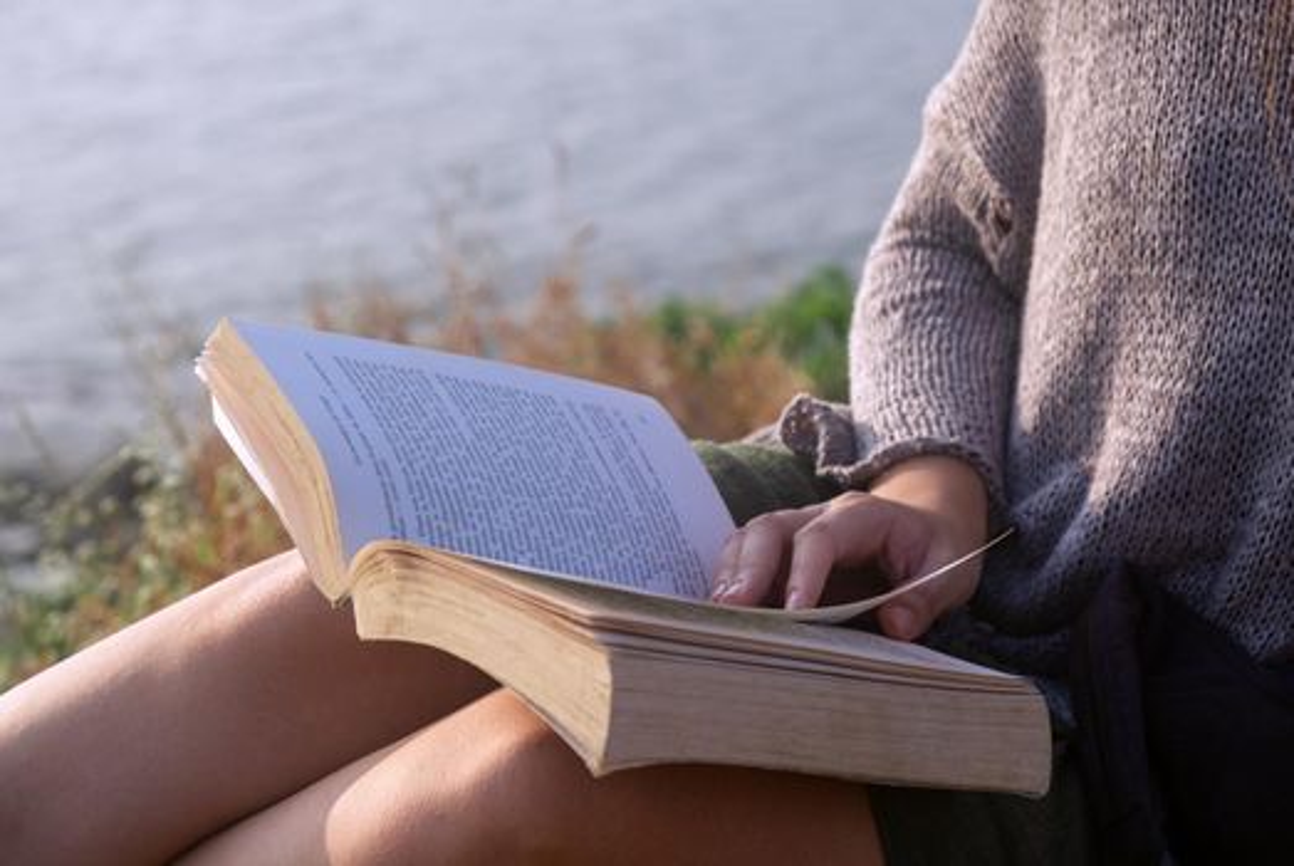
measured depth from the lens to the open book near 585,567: 119.4 cm.
